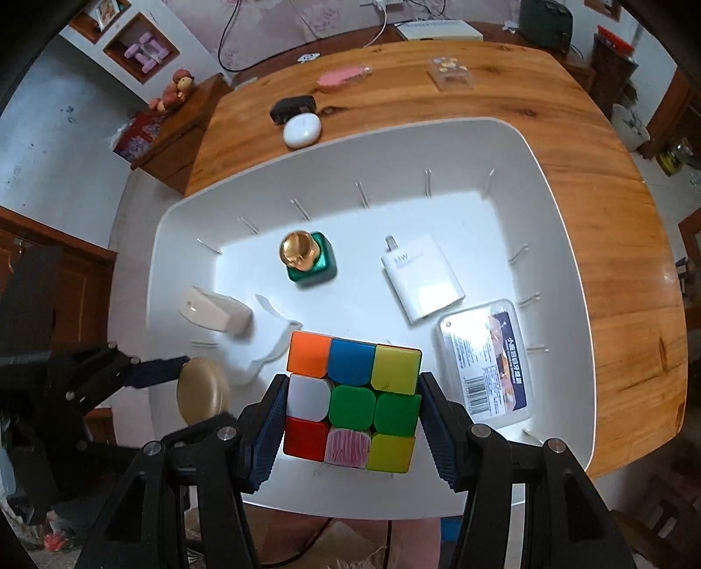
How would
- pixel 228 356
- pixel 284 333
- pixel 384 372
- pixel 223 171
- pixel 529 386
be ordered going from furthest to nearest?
1. pixel 223 171
2. pixel 228 356
3. pixel 284 333
4. pixel 529 386
5. pixel 384 372

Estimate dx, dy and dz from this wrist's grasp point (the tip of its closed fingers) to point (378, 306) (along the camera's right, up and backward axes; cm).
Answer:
(1.8, 3.9, -8.9)

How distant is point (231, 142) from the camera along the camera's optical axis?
31.2 cm

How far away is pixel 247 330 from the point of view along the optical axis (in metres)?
0.221

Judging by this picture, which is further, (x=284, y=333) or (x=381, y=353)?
(x=284, y=333)

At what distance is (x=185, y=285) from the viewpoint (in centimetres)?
22.4

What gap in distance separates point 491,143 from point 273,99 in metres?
0.347

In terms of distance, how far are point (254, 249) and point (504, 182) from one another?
0.788 ft

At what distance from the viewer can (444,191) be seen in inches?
8.47

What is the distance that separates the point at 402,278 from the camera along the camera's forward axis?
191mm

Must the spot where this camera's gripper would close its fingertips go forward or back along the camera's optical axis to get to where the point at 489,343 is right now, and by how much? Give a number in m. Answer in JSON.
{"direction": "forward", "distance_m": 0.033}

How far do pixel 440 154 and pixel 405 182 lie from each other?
0.042 metres

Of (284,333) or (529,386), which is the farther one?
(284,333)

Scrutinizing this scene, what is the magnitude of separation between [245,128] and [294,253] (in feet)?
0.913

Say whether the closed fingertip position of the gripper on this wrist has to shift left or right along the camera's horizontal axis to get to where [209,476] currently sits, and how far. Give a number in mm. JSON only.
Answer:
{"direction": "left", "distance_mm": 40}

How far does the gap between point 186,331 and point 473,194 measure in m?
0.294

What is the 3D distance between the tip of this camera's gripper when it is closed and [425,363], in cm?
9.0

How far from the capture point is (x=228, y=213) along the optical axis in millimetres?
220

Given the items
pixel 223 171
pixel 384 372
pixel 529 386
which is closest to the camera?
pixel 384 372

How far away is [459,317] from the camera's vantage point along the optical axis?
0.561 ft

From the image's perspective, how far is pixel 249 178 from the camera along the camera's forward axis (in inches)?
7.18

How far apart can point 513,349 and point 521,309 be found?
48 mm

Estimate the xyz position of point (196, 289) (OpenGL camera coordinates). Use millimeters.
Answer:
(-118, 15, -177)

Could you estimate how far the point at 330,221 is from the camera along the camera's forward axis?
243 millimetres

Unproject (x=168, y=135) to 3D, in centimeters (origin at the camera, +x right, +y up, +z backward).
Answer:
(-75.8, 70.7, -73.2)

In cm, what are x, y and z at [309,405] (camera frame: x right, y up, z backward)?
(-1.9, -3.9, -10.4)

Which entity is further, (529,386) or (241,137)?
(241,137)
